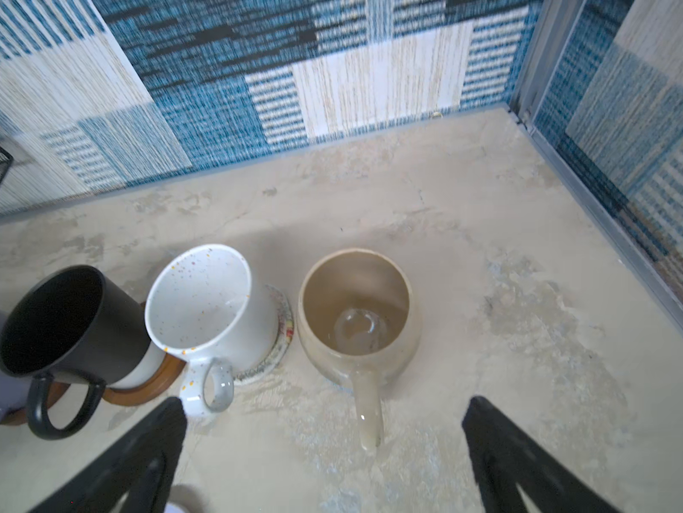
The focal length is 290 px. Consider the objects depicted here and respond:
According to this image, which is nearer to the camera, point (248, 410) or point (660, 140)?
point (248, 410)

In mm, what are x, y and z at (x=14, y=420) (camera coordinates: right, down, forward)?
(-346, 161, 286)

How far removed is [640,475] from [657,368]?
0.276 ft

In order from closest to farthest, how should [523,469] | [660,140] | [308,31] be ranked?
1. [523,469]
2. [660,140]
3. [308,31]

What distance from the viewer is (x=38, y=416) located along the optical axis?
202 millimetres

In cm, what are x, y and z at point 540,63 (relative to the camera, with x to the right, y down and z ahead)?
(28.2, -25.7, 42.5)

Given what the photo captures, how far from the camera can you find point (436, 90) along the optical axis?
46.4cm

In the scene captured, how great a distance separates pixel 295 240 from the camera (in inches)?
14.63

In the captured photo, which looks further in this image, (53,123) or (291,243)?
(53,123)

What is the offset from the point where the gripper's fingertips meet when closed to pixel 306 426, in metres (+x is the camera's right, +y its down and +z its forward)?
(-0.026, 0.094, 0.167)

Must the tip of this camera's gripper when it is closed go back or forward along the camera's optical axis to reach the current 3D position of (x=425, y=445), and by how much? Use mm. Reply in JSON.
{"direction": "forward", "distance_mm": 151}

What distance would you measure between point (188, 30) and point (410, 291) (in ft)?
1.34

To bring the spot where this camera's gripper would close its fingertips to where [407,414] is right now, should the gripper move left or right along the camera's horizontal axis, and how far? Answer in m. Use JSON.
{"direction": "right", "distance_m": 0.063}

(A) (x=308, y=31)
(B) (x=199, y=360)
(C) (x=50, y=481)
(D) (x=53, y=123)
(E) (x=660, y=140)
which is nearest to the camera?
(B) (x=199, y=360)

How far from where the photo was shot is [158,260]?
0.38m

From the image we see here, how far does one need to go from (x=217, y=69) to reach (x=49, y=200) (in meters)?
0.41

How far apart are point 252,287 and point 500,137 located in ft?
1.31

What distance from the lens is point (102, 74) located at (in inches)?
14.74

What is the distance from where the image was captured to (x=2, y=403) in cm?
26.7

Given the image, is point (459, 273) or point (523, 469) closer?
point (523, 469)

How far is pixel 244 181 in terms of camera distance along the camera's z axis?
1.456 ft

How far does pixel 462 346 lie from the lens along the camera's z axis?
283 mm

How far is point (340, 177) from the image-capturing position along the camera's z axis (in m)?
0.42

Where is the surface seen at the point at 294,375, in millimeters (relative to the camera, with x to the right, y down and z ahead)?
(-48, 110, 286)

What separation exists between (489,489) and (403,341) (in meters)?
0.12

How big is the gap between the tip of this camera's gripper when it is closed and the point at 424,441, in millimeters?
194

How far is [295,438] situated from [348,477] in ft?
0.17
